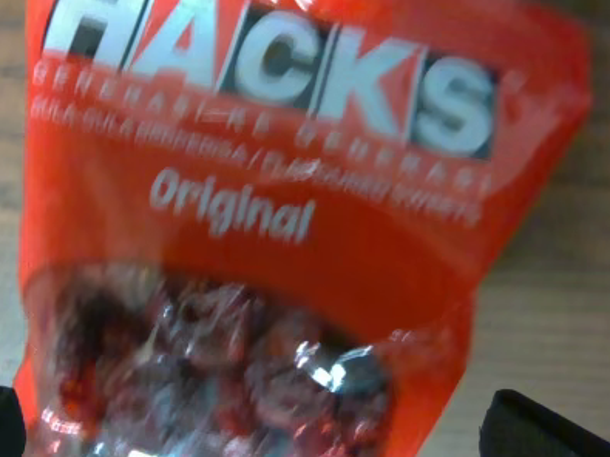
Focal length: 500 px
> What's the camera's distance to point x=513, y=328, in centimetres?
approx. 13.0 centimetres
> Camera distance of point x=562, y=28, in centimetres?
approx. 11.2 centimetres
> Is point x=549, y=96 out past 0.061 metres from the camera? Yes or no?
yes
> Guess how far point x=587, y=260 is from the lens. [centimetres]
approx. 12.8 centimetres
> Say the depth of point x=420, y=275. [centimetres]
approx. 9.6 centimetres
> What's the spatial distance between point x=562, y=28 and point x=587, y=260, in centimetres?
approx. 5.4 centimetres
